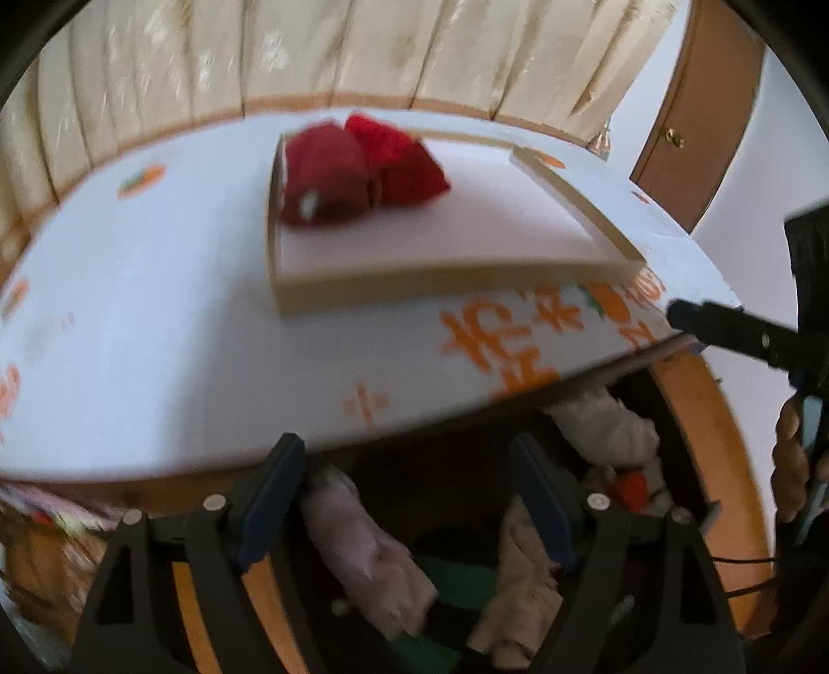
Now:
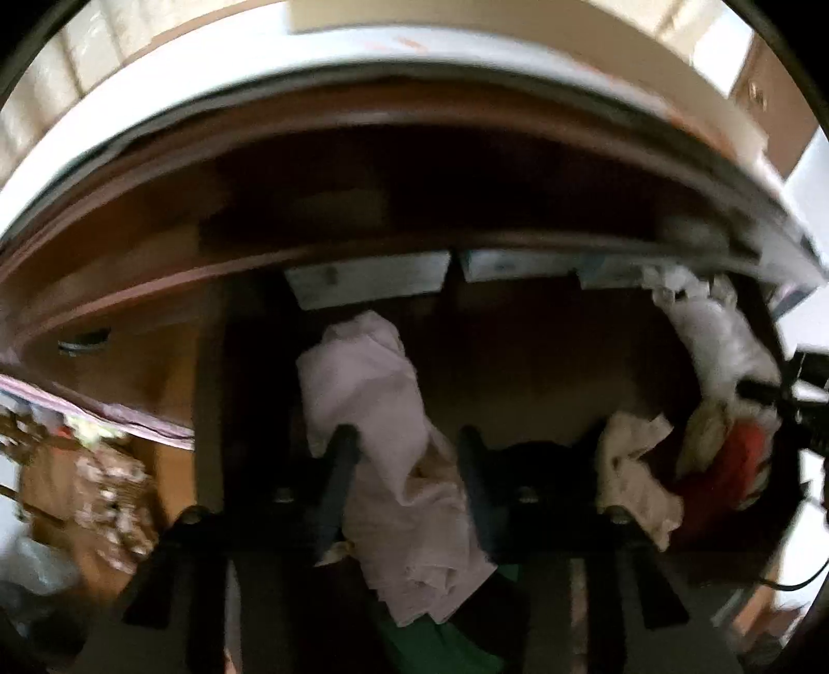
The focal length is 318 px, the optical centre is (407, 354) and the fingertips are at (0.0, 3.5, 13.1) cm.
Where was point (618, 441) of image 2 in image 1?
[515, 514]
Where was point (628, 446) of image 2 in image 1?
[521, 517]
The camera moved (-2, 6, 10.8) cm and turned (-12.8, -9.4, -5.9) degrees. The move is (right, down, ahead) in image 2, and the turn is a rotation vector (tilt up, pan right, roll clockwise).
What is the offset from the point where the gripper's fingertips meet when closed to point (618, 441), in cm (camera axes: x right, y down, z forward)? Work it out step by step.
Match in image 1: (515, 514)
Lens distortion: too large to triangulate
Depth ≈ 17.0 cm
Right of the camera ≈ 13.9 cm
Down from the camera ≈ 5.7 cm
Offset = (right, down, depth) - fingertips = (13.9, 5.7, 17.0) - (0.0, 3.5, 13.1) = (13.9, 2.2, 3.9) cm
Between the fingers? no
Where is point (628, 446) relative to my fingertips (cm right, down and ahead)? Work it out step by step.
Match in image 1: (521, 517)
Lens distortion: too large to triangulate
Depth ≈ 16.9 cm
Right of the camera ≈ 14.8 cm
Down from the camera ≈ 6.1 cm
Offset = (right, down, depth) - fingertips = (14.8, 6.1, 16.9) - (0.0, 3.5, 13.1) = (14.8, 2.6, 3.8) cm
Between the fingers? no
